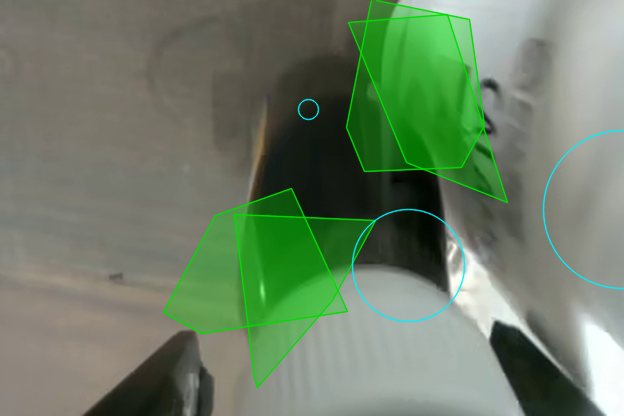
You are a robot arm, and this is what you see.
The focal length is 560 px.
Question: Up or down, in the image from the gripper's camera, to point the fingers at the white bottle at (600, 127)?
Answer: up

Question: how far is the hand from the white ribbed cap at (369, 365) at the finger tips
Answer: 3.5 cm

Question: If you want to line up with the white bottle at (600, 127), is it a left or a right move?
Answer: right

